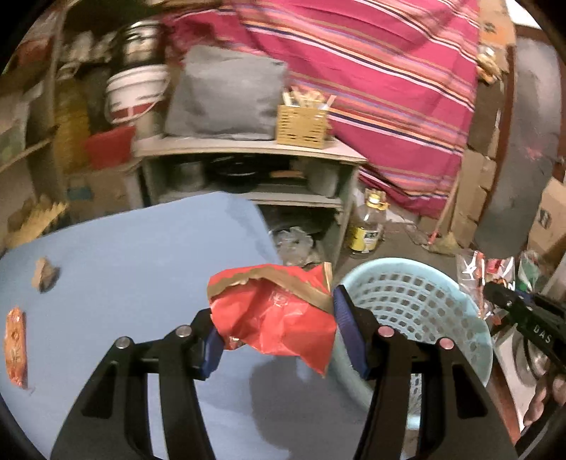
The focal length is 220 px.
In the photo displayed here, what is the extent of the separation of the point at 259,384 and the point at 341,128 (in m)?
1.05

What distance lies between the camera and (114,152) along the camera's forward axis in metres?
0.56

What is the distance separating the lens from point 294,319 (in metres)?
0.10

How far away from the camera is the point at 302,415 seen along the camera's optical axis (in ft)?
0.47

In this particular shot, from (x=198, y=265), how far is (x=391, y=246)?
1237 millimetres

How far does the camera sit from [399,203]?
1.25 m

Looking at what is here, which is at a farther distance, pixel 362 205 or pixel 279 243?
pixel 362 205

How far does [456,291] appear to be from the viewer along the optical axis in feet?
0.86

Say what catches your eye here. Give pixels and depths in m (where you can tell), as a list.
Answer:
- flat orange wrapper (15, 345)
- blue-covered table (134, 255): 0.289 m
- small brown crumpled scrap (44, 274)

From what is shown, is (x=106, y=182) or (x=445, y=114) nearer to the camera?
(x=106, y=182)

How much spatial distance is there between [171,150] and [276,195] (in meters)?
0.42

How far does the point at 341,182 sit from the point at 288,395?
738 millimetres

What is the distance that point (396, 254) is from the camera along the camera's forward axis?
1176 mm

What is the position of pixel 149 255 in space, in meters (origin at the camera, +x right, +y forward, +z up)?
(-0.209, 0.294, -0.036)

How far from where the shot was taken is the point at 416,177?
1.13 m

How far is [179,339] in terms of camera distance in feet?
0.22

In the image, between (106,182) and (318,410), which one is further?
(106,182)

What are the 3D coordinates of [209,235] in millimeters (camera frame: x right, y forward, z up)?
(-122, 348, -5)
